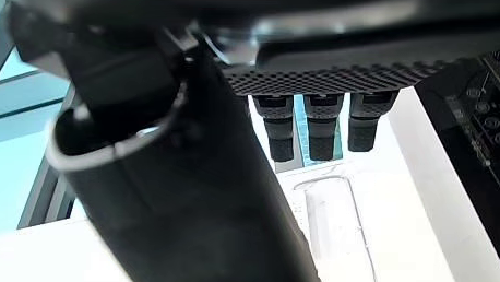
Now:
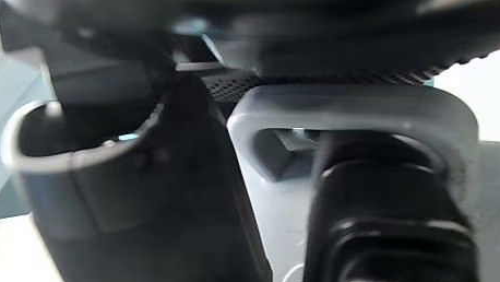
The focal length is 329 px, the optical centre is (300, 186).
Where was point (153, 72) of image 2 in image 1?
on the gripper
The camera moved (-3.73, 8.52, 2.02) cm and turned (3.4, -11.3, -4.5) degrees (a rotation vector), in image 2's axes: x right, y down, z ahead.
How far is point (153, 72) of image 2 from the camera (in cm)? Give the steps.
Match in image 1: it moves with the camera, so can't triangulate
Estimated depth ~ 5.4 cm
